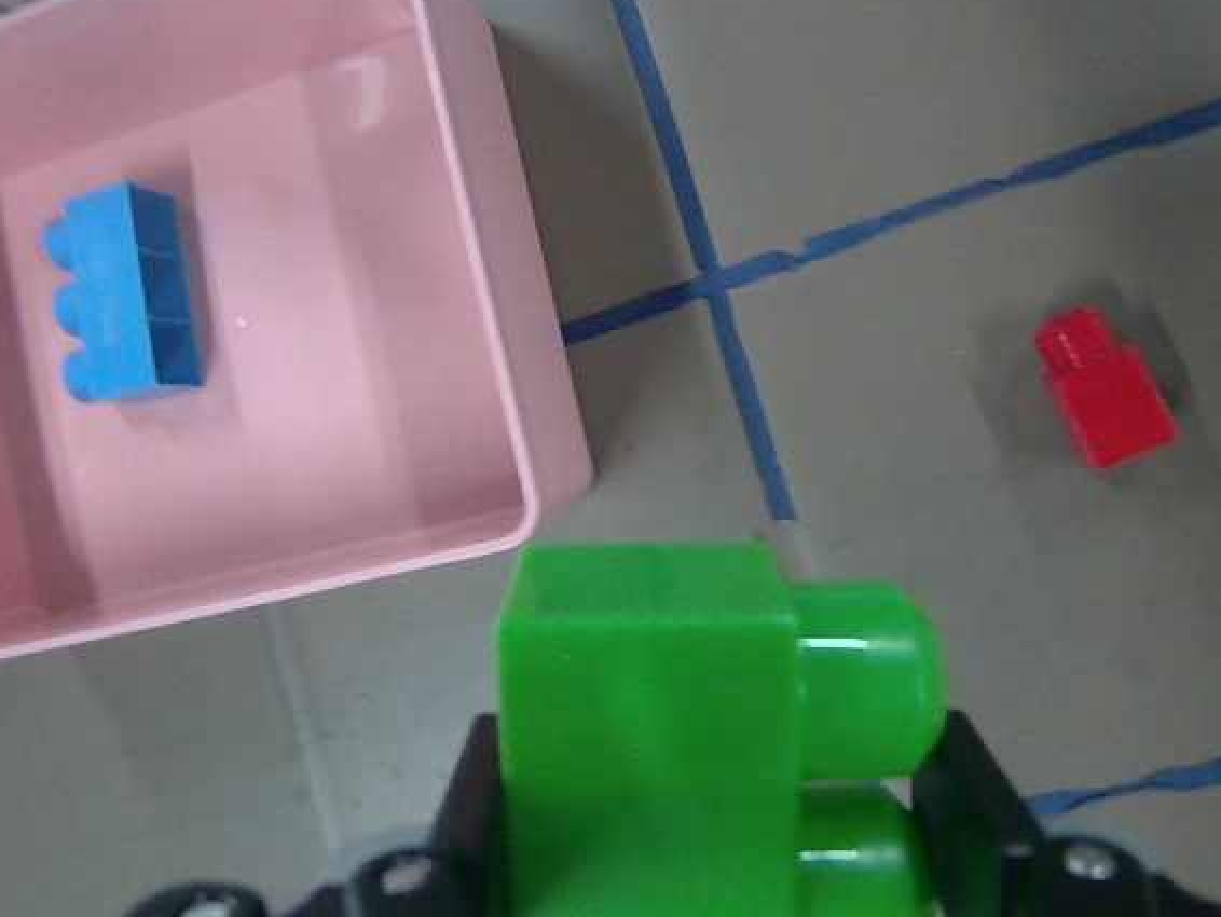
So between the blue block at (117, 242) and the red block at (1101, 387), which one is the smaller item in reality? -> red block
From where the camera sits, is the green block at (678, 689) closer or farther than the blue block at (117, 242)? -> closer
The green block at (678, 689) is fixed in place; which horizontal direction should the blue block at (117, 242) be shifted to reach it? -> right
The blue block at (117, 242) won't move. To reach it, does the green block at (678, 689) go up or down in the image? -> up
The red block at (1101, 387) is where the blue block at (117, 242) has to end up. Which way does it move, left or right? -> right
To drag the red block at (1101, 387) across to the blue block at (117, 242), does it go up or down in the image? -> up
